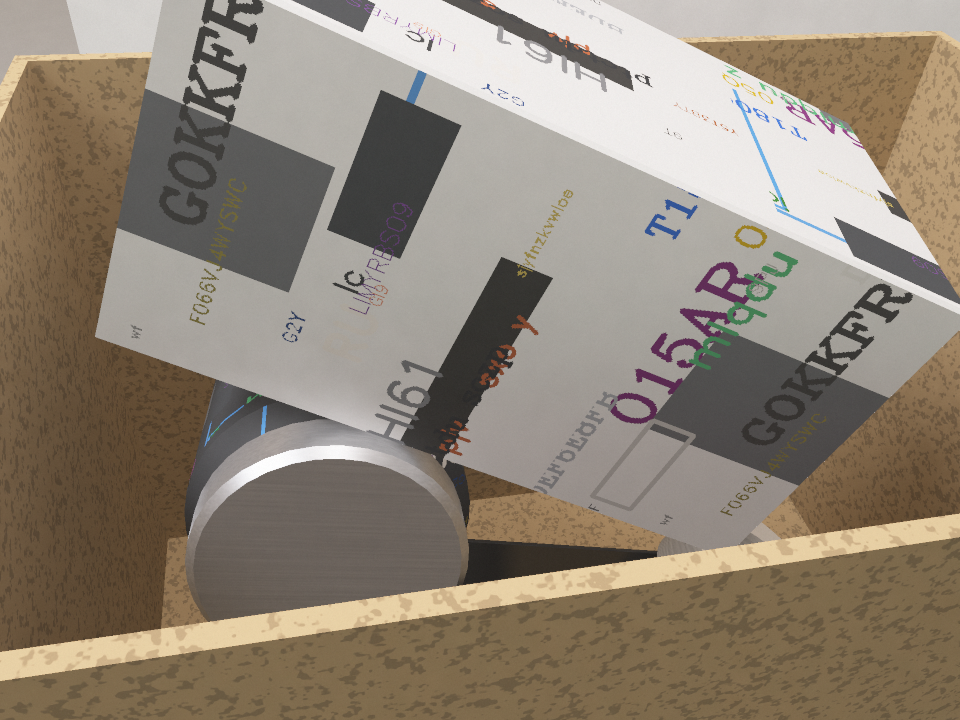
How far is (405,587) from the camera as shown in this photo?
199 mm

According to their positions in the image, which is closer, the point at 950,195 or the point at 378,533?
the point at 378,533

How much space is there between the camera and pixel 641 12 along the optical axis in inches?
23.34

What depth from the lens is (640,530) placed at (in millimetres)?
405

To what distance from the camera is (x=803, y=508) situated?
1.358ft

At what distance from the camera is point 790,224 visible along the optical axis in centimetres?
15.6

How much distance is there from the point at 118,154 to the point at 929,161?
0.275m

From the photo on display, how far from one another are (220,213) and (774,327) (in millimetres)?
105

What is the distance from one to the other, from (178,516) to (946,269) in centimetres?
32.0

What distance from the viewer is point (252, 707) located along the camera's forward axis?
0.124 meters

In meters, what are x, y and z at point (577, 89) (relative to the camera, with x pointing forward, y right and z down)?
(0.159, 0.018, -0.049)

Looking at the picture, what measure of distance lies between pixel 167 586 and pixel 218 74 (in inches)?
11.19

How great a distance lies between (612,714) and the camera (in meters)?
0.149

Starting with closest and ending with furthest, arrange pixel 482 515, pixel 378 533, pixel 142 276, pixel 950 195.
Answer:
pixel 142 276
pixel 378 533
pixel 950 195
pixel 482 515

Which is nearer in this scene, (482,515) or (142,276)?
(142,276)

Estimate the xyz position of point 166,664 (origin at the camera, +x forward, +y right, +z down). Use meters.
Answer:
(0.113, -0.041, 0.039)

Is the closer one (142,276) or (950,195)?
(142,276)

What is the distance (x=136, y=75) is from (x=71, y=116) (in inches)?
0.94

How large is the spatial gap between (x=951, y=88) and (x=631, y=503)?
202 mm

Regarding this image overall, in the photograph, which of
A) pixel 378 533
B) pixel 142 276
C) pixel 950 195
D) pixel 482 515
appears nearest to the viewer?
pixel 142 276

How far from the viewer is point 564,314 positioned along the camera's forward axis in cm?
16.7

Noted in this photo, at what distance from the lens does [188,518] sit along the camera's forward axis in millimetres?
205

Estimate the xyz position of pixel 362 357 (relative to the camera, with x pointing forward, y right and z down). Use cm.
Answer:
(17.6, -2.4, -0.1)
